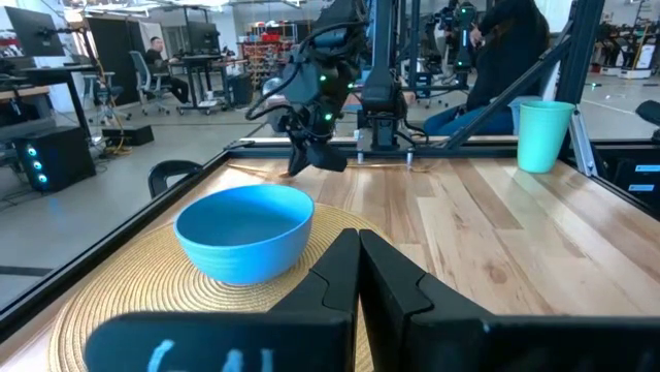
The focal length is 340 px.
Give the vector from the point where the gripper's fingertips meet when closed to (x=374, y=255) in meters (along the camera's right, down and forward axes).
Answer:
(0.001, -0.002, -0.025)

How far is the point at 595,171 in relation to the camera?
2.092 ft

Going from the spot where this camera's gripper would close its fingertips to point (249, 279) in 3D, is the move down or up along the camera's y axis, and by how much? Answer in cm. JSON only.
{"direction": "down", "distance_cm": 7.4}

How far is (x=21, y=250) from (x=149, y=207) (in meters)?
2.531

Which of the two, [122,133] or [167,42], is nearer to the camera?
[122,133]

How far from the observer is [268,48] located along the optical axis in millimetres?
4959

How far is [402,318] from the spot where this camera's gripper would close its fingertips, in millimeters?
47

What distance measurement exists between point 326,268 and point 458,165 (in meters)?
0.710

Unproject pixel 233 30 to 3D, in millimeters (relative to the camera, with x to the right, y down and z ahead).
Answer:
(-1468, -2355, 4934)

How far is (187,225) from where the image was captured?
0.386 meters

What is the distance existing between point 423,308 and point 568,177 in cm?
74.2

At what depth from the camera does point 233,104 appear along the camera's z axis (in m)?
5.292

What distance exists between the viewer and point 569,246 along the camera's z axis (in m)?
0.432

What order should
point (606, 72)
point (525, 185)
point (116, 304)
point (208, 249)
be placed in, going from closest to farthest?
point (208, 249)
point (116, 304)
point (525, 185)
point (606, 72)

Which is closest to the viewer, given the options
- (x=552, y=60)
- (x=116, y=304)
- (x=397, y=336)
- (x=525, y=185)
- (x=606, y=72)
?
(x=397, y=336)

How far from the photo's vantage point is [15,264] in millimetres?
2120

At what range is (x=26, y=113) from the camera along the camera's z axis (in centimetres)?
344.4

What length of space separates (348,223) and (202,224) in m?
0.205

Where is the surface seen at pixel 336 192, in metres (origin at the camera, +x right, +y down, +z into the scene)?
(0.008, 0.006, 0.615)

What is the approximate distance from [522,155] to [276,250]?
583 mm

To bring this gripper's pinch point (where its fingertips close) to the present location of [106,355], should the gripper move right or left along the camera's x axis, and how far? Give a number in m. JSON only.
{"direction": "left", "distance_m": 0.034}

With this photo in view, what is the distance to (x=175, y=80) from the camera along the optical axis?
4939 millimetres

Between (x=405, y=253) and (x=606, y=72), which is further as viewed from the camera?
(x=606, y=72)

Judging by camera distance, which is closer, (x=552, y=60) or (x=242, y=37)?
(x=552, y=60)

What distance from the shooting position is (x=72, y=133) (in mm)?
3343

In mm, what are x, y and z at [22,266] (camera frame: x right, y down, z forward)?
(-1963, 484, 2093)

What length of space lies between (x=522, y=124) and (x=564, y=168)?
13.3cm
